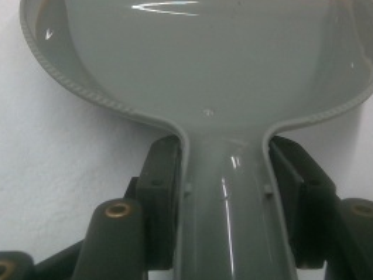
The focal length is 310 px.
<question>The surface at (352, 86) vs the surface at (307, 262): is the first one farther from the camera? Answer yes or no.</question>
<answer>Yes.</answer>
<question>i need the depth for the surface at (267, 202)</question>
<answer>~84 mm.</answer>
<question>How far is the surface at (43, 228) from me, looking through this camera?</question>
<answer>~128 mm.</answer>
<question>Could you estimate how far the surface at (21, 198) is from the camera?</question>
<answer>~133 mm.</answer>
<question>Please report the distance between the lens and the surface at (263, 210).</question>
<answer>~82 mm.</answer>
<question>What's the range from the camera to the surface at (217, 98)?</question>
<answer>~157 mm.</answer>
